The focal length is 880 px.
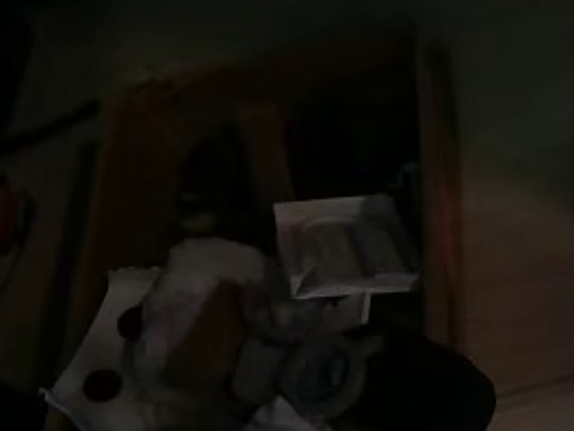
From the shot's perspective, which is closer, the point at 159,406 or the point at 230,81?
the point at 159,406

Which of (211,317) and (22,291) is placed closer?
(211,317)

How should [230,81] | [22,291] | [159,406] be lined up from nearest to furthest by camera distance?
1. [159,406]
2. [230,81]
3. [22,291]

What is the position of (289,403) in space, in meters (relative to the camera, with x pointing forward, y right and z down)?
(0.572, 0.000, 0.123)

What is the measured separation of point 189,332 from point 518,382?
275mm

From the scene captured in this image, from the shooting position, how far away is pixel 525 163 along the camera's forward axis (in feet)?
2.700

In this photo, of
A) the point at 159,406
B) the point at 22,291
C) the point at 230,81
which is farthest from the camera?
the point at 22,291

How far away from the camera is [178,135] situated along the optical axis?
872mm

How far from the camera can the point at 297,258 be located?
26.72 inches

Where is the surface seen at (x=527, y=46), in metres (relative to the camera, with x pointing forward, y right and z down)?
(0.888, 0.238, -0.167)

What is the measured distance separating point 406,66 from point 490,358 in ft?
0.839

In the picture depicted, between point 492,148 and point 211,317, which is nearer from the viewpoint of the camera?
point 211,317

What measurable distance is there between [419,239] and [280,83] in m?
0.188

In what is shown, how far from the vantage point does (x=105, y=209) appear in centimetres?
78.1

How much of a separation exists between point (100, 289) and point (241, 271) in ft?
0.394

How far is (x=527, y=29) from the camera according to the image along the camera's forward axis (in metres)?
0.898

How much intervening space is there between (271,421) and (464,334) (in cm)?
24.7

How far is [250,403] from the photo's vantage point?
59.5 cm

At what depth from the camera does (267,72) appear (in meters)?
0.778

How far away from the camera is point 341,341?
59.6 cm

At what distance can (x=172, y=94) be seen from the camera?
828 millimetres

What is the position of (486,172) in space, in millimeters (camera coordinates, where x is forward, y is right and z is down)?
(835, 187, -40)

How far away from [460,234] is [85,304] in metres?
0.325
